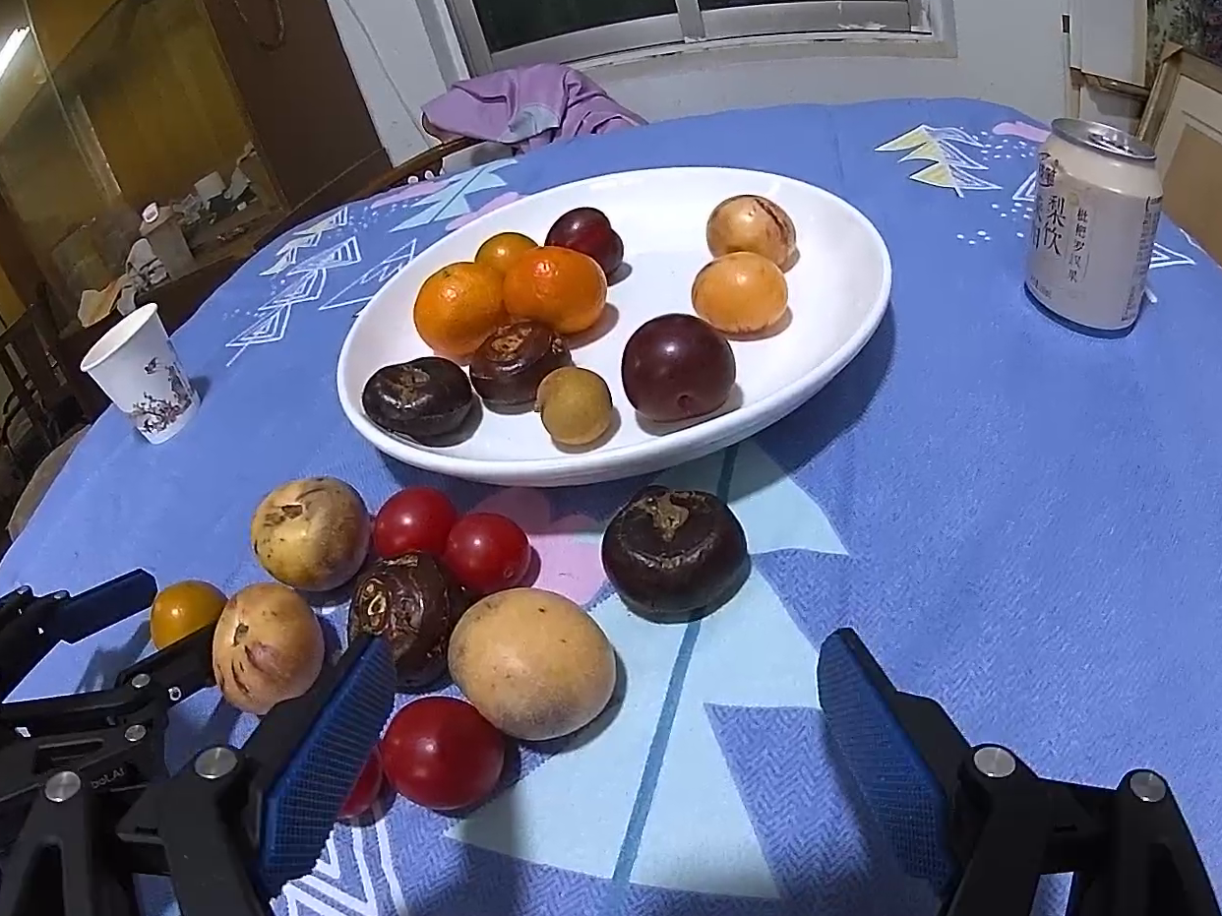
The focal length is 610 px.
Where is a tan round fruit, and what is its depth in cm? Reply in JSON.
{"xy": [531, 658], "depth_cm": 14.0}
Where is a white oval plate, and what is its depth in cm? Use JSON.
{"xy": [837, 281], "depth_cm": 24.9}
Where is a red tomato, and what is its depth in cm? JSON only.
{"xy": [444, 757], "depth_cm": 13.3}
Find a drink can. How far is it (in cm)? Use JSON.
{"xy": [1077, 219], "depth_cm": 18.1}
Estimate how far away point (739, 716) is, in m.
0.15
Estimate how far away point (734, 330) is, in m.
0.24
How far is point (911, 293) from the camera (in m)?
0.26
